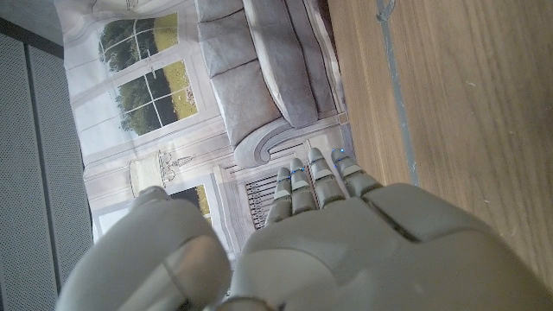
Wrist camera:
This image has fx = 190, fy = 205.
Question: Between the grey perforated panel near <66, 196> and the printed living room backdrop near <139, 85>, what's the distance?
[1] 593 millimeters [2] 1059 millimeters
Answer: [2] 1059 millimeters

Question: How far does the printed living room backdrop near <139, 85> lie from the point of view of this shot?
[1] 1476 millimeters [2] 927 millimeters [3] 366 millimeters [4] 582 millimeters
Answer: [4] 582 millimeters

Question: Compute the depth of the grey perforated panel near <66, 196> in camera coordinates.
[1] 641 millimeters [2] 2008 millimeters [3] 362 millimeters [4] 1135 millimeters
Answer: [4] 1135 millimeters

